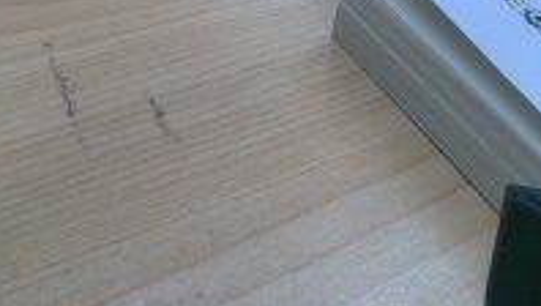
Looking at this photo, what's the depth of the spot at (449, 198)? around 14.9 centimetres
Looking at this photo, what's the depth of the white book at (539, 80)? around 13.5 centimetres
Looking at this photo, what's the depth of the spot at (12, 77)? around 15.5 centimetres
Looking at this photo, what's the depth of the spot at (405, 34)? around 15.1 centimetres
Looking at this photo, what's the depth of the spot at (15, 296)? around 12.1 centimetres
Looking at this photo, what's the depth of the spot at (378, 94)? around 16.5 centimetres
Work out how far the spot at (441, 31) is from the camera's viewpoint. around 14.6 centimetres
